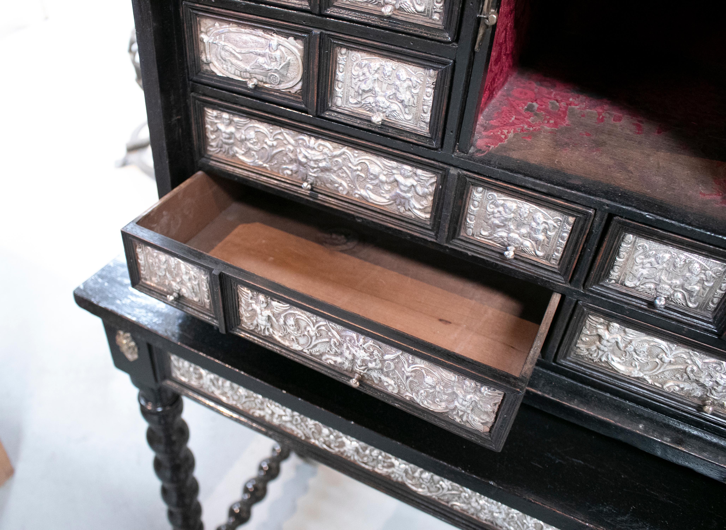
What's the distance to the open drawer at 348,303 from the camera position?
36.3 inches.
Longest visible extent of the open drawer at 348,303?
14.6 inches.
